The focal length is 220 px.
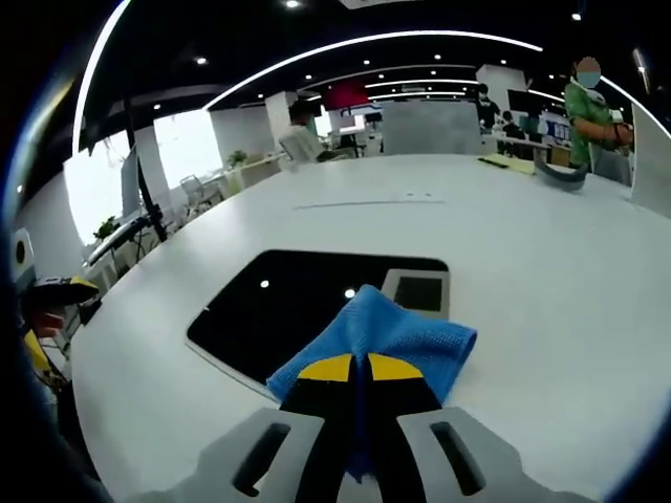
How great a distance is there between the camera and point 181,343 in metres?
0.167

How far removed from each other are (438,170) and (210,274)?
1.914ft

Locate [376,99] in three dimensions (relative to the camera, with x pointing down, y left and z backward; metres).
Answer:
(-4.824, -0.927, -5.503)

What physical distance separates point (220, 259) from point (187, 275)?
0.218 ft

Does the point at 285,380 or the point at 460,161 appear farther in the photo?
the point at 460,161

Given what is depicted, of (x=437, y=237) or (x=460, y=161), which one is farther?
(x=460, y=161)

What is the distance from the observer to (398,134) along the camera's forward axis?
0.857 m

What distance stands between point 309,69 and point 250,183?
3.360 meters

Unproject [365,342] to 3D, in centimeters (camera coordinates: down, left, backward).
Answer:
(4.9, -1.1, -12.0)

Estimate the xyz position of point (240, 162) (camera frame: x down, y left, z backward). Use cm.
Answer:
(-170.8, 193.4, -346.0)

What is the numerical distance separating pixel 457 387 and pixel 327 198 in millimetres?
415

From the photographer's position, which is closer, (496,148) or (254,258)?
(254,258)

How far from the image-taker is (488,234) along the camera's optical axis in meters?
0.234

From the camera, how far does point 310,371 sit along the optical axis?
9.0 centimetres

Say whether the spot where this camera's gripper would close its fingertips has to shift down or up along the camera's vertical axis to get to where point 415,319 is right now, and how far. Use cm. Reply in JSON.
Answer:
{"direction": "up", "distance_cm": 1.8}

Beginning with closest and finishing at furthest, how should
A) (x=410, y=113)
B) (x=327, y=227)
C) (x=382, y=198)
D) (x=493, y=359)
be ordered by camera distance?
(x=493, y=359) → (x=327, y=227) → (x=382, y=198) → (x=410, y=113)

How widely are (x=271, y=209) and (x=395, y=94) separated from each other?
6.948 m

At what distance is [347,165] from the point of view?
794 mm

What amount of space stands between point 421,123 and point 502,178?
54.9 centimetres

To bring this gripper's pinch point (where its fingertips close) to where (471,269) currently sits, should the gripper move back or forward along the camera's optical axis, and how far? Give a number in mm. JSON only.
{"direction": "forward", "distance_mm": 61}

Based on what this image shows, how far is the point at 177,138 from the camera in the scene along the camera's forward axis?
327.4 cm

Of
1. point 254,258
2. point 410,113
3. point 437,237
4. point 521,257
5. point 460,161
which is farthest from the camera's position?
point 410,113

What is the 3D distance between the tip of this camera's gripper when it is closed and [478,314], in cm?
9.2

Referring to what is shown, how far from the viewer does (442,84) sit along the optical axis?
4541 mm

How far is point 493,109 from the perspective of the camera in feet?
8.530

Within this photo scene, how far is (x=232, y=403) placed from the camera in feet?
0.374

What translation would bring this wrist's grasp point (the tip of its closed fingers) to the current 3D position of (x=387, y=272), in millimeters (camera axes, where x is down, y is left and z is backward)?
(-40, -26, -75)
